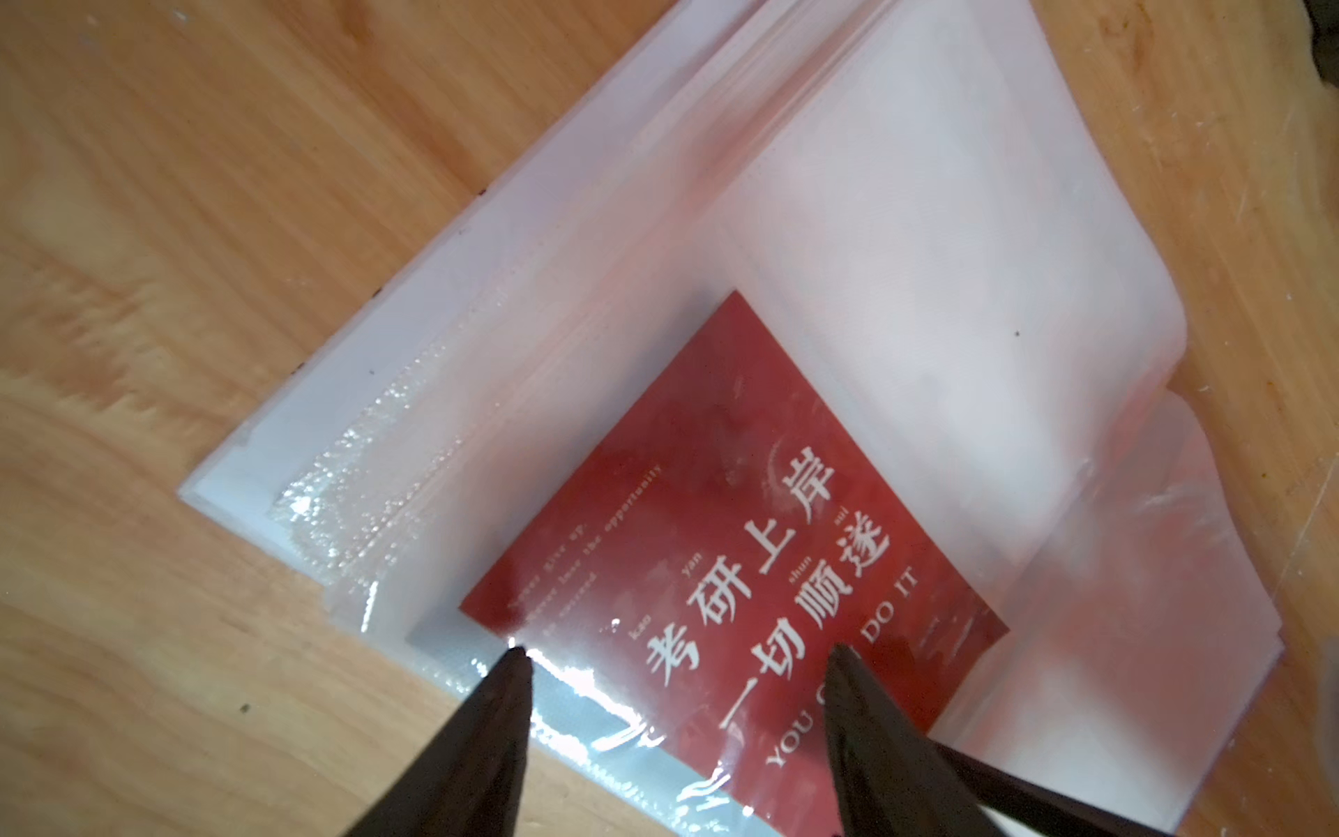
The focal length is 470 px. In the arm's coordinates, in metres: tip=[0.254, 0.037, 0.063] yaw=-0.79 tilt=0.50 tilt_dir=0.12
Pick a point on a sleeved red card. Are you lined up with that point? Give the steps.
Sleeved red card: pixel (727, 547)
Spot straight below the gripper: (634, 603)
Offset right in the picture ≈ 0.026 m
Offset up in the picture ≈ 0.011 m
Picture right, in the arm's axes = (cos(yaw), sin(yaw)) = (cos(-0.79), sin(-0.79)) = (0.704, -0.710)
Picture up, in the arm's axes = (-sin(yaw), cos(yaw)) = (0.710, 0.704)
Move = offset right · picture right + offset up · picture up = 0.026 · (0.704, -0.710) + 0.011 · (0.710, 0.704) = (0.026, -0.011) m
Target = tip + move = (0.254, 0.037) + (0.026, -0.011) = (0.280, 0.026) m
Length of the move = √(0.026² + (-0.011)²) = 0.028 m
Lined up (within 0.02 m)? 0.028 ≥ 0.02, so no
